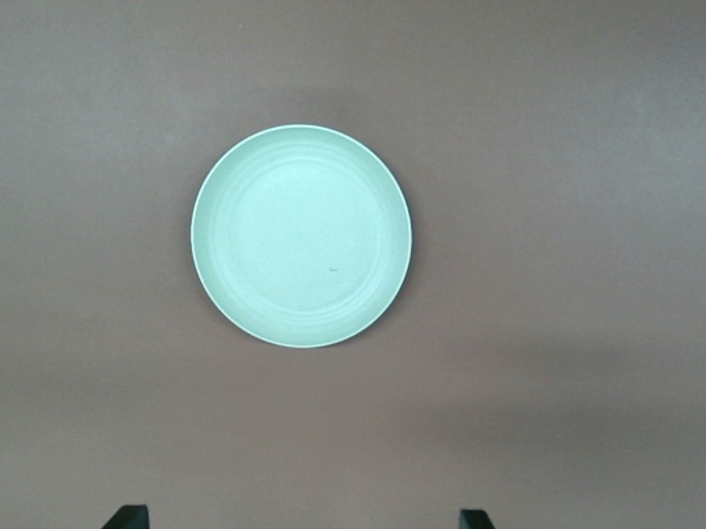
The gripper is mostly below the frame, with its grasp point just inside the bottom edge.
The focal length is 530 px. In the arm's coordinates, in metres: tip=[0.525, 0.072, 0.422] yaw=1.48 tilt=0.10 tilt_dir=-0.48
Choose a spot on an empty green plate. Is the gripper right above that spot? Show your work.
Empty green plate: pixel (302, 234)
Where the gripper would land: (343, 305)
Error right in the picture ≈ -0.042 m
Error up in the picture ≈ 0.076 m
Picture right, in the arm's axes = (cos(yaw), sin(yaw)) = (cos(1.48), sin(1.48)) = (0.091, 0.996)
Picture up, in the arm's axes = (-sin(yaw), cos(yaw)) = (-0.996, 0.091)
Move = error right · picture right + error up · picture up = -0.042 · (0.091, 0.996) + 0.076 · (-0.996, 0.091) = (-0.080, -0.035) m
New position = tip + move = (0.525, 0.072) + (-0.080, -0.035) = (0.445, 0.037) m
Length of the move = √((-0.080)² + (-0.035)²) = 0.087 m
Lined up (within 0.02 m)? 0.087 ≥ 0.02, so no
